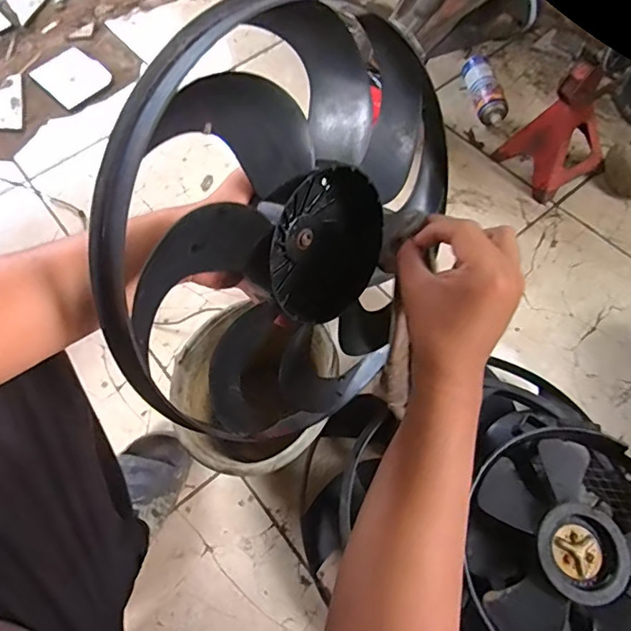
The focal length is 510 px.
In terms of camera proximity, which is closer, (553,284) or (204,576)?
(204,576)

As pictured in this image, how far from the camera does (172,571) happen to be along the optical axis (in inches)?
29.22

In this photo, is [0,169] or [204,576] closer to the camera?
[204,576]

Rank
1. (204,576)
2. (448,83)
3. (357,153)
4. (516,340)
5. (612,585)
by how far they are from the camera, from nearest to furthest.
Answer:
(357,153) → (612,585) → (204,576) → (516,340) → (448,83)

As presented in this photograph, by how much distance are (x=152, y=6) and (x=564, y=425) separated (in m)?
1.382

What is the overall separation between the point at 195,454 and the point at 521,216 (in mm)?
746

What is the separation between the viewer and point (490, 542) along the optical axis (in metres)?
0.652

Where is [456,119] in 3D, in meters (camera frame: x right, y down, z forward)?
(0.317, -0.441, 1.144)

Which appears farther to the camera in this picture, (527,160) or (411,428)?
(527,160)

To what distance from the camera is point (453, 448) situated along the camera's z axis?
15.08 inches

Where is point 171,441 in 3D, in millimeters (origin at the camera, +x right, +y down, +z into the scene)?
(-227, 199, 801)

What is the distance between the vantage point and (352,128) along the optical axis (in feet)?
1.389

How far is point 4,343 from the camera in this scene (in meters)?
0.352

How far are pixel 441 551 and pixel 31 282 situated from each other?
0.353m

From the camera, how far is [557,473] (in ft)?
2.146

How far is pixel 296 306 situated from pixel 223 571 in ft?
1.563

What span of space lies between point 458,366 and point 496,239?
10.8cm

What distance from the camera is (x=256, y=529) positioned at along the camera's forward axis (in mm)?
768

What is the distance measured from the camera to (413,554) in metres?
0.370

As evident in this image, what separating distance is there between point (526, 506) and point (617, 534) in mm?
110

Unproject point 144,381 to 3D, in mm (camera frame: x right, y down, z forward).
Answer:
(-126, 49, 376)

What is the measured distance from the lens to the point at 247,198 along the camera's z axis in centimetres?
40.9

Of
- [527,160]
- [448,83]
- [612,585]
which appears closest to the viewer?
[612,585]
